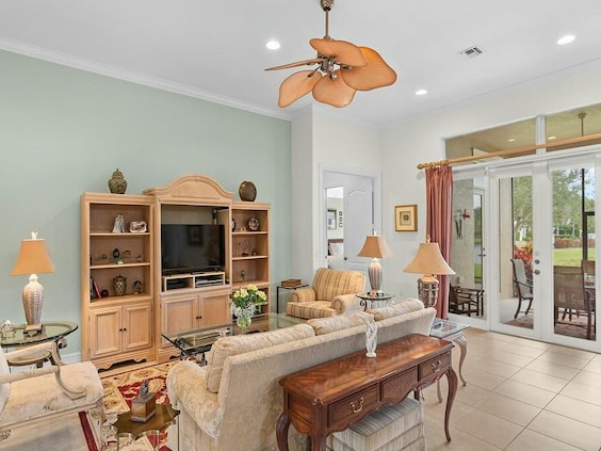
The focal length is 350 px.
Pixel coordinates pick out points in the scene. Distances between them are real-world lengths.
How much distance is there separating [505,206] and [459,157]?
1026 millimetres

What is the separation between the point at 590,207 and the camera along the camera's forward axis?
426 centimetres

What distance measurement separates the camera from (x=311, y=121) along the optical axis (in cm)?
548

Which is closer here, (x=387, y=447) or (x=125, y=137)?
(x=387, y=447)

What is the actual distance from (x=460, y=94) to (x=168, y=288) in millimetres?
4745

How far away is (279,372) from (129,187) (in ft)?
11.0

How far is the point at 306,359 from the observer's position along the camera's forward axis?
2.04 meters

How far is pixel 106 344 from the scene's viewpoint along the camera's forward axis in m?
3.76

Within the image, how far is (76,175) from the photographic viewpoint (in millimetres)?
3952

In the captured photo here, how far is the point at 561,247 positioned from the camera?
4504mm

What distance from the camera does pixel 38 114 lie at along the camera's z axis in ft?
12.2

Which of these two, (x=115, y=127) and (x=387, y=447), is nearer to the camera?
(x=387, y=447)

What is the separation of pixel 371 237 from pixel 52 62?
4.02 m

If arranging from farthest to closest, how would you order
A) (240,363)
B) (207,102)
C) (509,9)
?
(207,102)
(509,9)
(240,363)

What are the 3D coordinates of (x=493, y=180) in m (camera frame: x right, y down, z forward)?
(2.83, -0.65, 5.16)

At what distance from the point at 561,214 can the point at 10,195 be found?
6.32m

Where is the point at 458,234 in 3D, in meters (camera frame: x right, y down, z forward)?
(2.48, 0.13, 5.54)

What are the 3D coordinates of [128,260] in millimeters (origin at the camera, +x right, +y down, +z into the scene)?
(-2071, 423, 4255)

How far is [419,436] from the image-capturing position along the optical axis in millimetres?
2189

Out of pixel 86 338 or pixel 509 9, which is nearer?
pixel 509 9

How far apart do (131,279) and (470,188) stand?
497cm

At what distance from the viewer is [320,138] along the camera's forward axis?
554 centimetres

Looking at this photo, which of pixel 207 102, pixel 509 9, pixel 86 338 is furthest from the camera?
pixel 207 102
